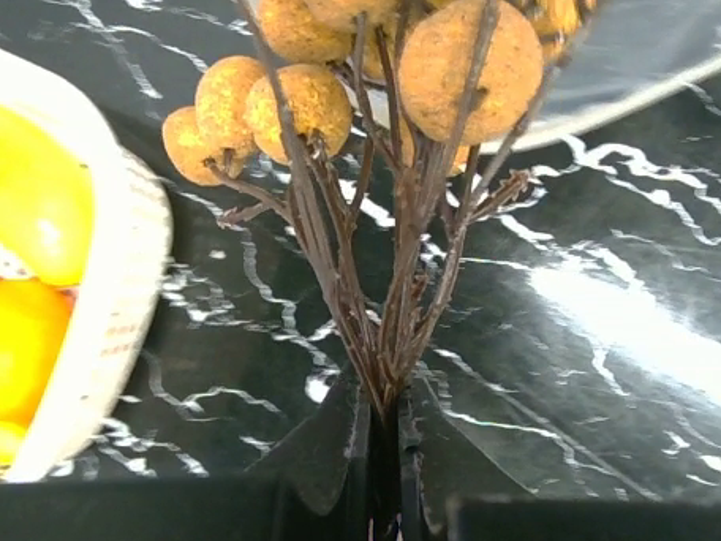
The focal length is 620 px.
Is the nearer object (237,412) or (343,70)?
(343,70)

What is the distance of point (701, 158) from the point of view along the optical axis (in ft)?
0.981

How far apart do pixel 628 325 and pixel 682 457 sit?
0.071 m

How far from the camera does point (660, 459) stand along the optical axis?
0.970 ft

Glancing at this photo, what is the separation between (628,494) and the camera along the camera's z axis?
29.8 cm

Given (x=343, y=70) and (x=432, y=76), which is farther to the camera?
(x=343, y=70)

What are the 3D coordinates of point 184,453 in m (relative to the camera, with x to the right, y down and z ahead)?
(-0.103, 0.107, 0.362)

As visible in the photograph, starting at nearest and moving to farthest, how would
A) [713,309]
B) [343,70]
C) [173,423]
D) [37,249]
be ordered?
[343,70] → [713,309] → [37,249] → [173,423]

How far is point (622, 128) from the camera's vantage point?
310mm

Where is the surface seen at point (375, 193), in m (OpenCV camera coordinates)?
(0.009, -0.041, 0.339)

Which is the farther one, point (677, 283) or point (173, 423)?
point (173, 423)

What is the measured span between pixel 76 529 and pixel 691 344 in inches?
12.54

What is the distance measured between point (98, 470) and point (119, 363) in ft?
0.283

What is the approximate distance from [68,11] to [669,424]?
423 mm

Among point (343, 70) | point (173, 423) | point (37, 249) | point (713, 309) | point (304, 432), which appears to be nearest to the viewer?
point (304, 432)

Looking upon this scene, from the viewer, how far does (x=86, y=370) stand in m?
0.284

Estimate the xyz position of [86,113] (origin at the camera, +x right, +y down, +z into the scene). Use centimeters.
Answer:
(-12.3, -7.1, 28.8)

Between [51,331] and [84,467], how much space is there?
0.105m

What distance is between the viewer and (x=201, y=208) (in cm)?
36.8

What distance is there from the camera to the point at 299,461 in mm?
87

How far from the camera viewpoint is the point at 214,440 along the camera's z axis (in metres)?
0.357

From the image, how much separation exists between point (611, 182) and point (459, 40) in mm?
234

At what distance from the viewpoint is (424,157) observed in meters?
0.121
